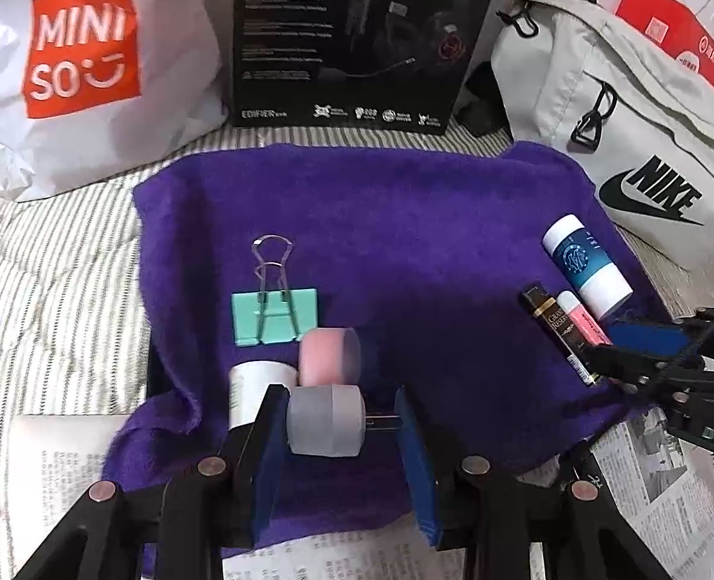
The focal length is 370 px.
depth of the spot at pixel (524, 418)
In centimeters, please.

It's about 18.0cm away.

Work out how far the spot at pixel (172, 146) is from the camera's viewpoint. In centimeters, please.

Close to 25.9cm.

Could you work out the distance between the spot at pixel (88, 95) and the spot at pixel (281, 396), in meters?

Best guess: 0.219m.

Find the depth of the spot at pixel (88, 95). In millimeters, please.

Roughly 164mm from the viewpoint.

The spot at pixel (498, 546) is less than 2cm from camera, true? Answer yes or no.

no

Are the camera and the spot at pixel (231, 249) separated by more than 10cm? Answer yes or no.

yes

